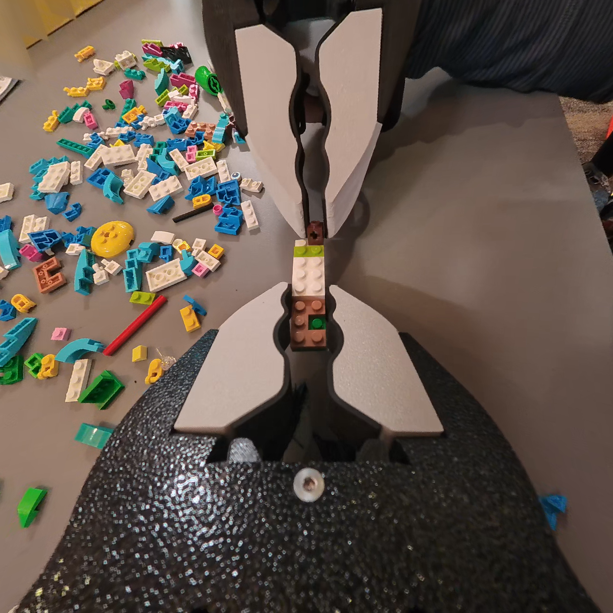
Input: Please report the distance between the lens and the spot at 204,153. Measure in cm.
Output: 21.1
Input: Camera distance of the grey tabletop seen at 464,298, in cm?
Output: 15.2
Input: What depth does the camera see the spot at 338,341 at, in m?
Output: 0.095
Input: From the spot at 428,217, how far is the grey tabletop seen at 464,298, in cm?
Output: 6.1
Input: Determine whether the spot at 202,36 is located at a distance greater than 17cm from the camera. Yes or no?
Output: Yes
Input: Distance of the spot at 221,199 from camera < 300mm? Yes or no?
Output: Yes
